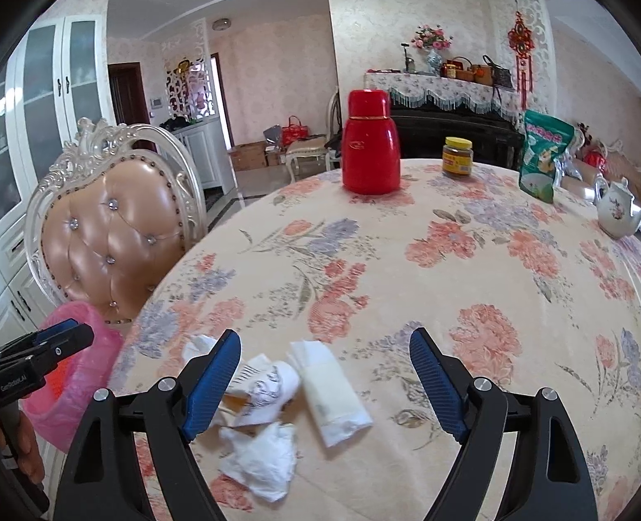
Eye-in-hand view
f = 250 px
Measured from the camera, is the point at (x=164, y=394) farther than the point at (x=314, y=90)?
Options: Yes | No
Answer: No
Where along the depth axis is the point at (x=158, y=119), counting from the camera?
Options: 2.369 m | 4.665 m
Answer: 2.369 m
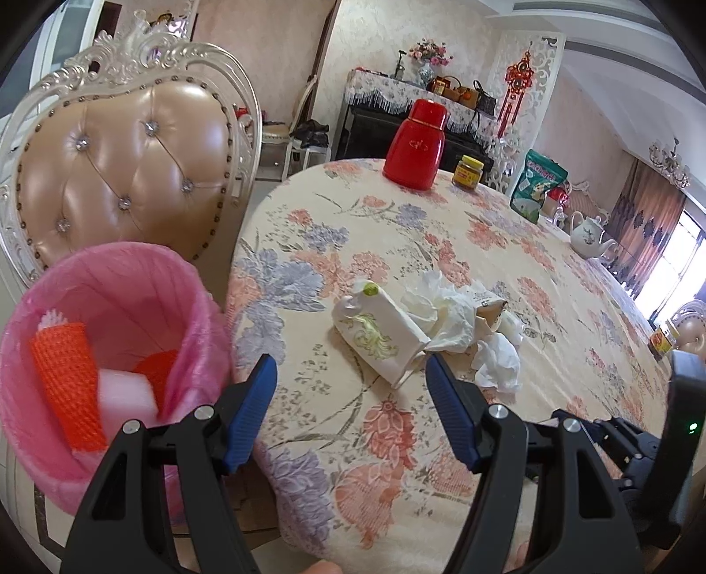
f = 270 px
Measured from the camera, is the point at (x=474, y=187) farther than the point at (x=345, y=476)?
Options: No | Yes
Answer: Yes
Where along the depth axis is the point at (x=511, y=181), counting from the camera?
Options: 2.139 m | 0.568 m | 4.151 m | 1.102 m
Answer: 2.139 m
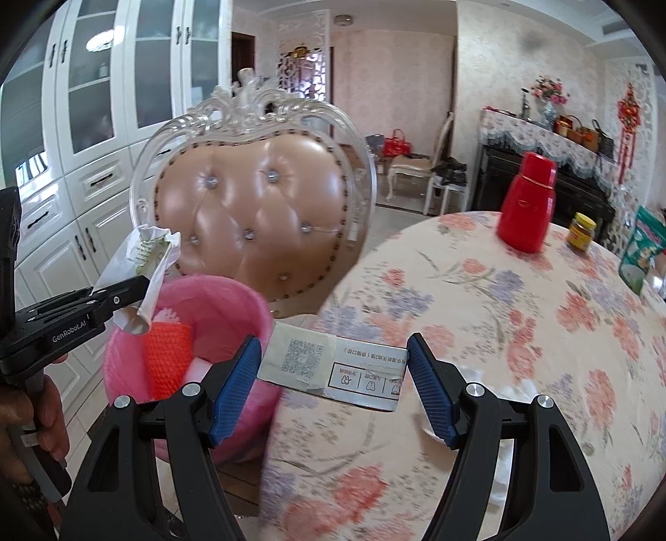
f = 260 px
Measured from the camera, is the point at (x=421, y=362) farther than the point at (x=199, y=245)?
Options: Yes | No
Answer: No
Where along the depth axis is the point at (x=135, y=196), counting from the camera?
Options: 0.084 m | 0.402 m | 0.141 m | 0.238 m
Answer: 0.402 m
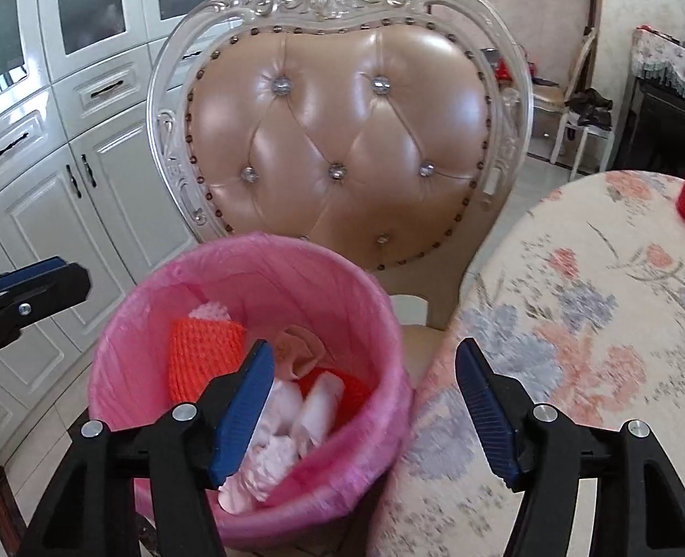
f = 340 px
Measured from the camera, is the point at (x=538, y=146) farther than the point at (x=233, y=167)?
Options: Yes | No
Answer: Yes
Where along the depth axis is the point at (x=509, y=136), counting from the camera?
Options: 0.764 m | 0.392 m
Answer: 0.392 m
